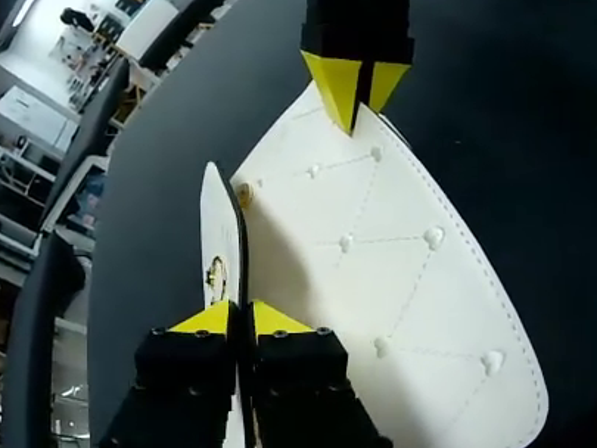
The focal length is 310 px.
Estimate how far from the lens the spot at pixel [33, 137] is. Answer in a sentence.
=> The distance between the lens and the spot at pixel [33, 137] is 3.331 meters.
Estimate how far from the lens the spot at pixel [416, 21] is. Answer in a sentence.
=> The distance between the lens and the spot at pixel [416, 21] is 0.226 meters.
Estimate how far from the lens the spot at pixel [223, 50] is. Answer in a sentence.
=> The distance between the lens and the spot at pixel [223, 50] is 0.479 meters.
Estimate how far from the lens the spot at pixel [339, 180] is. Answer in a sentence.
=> The distance between the lens and the spot at pixel [339, 180] is 0.145 meters.
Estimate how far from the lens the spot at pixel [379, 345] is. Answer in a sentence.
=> The distance between the lens and the spot at pixel [379, 345] is 0.107 meters.
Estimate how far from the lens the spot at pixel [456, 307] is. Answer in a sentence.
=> The distance between the lens and the spot at pixel [456, 307] is 0.091 meters.
